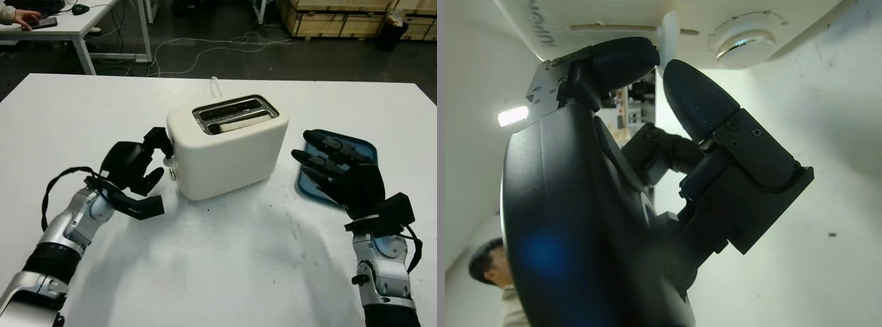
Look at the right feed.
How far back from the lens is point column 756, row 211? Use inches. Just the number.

2.1

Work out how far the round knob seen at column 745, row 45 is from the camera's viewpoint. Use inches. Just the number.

4.4

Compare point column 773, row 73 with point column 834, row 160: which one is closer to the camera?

point column 834, row 160

